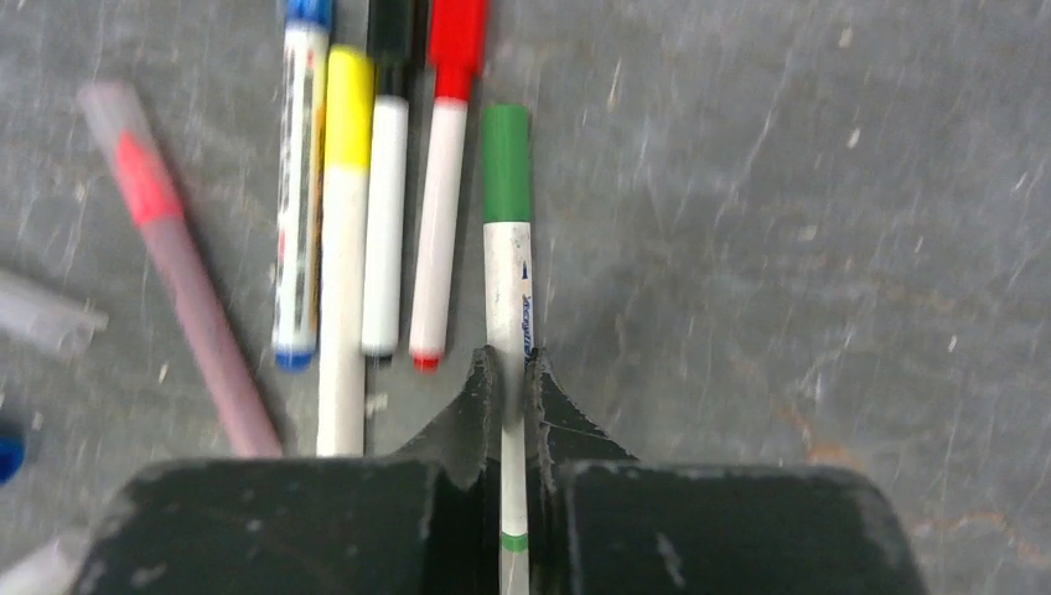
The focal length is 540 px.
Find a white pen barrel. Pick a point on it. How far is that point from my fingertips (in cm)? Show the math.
Where the fingertips would meet: at (516, 359), depth: about 15.0 cm
White pen barrel: at (381, 312), depth: about 14.6 cm
Forward = object depth - fingertip depth = 14.6 - 15.0 = -0.4 cm
Right of the fingertips: about -3.7 cm
Down from the fingertips: about -1.3 cm
Total distance = sqrt(forward^2 + right^2 + down^2) = sqrt((-0.4)^2 + (-3.7)^2 + (-1.3)^2) = 3.9 cm
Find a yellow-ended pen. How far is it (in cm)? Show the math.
Position in the image: (348, 110)
Opposite edges: (323, 250), (364, 251)
Span in pixels = sqrt((364 - 323)^2 + (251 - 250)^2) = 41 px
Real span: about 1.1 cm
Depth = focal length * real span / span in pixels = 540 * 1.1 / 41 = 14.5 cm
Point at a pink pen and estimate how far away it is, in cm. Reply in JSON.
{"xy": [110, 105], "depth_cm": 14.6}
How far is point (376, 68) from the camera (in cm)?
14.1
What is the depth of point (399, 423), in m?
0.159
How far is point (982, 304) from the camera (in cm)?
14.5
